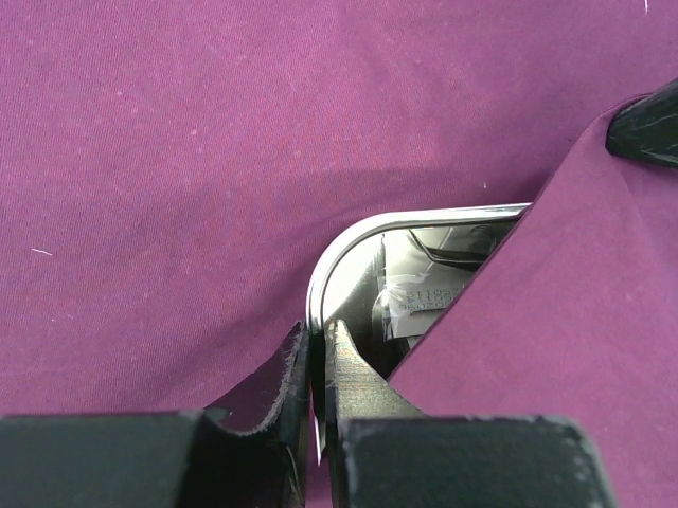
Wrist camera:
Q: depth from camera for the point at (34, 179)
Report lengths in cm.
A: 14.8
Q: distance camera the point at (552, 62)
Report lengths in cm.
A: 17.9
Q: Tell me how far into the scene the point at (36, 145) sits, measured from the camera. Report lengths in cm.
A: 14.7
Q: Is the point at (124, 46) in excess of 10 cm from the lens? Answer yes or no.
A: Yes
